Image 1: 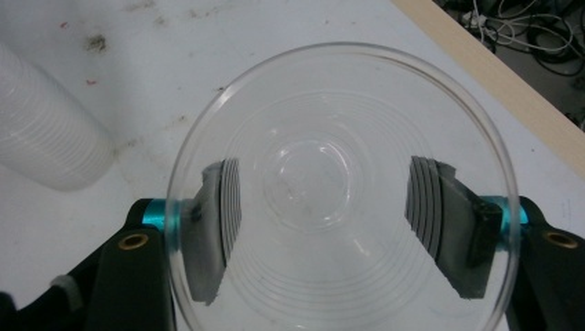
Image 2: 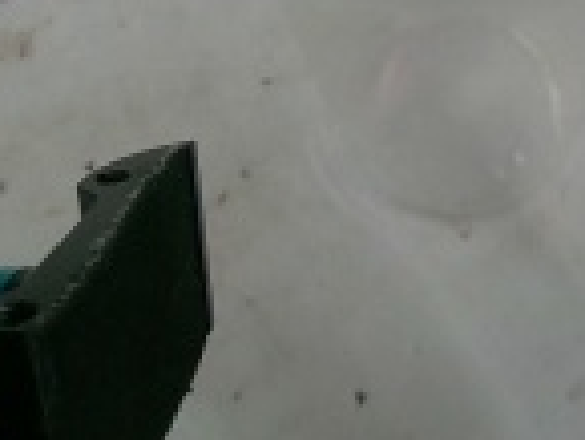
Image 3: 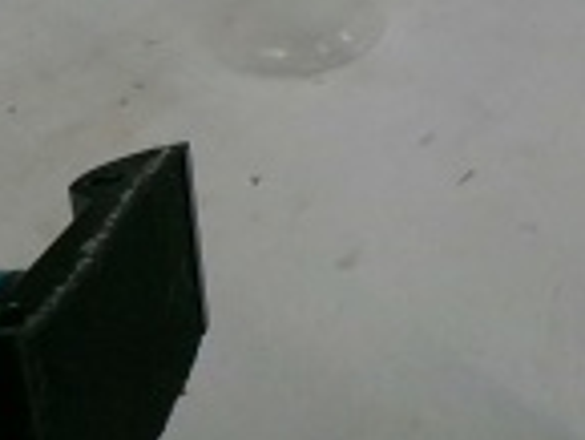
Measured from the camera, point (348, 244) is one hundred seventy-two millimetres away.
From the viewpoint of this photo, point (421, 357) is one hundred fifty millimetres away.
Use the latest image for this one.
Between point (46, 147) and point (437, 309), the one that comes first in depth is point (437, 309).
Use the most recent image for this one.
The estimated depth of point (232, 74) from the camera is two hundred seventeen millimetres.
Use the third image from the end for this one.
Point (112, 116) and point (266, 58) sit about one hundred sixty-nine millimetres from each other.
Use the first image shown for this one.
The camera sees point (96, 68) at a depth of three hundred eighteen millimetres.
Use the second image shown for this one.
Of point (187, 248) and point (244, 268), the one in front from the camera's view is point (187, 248).
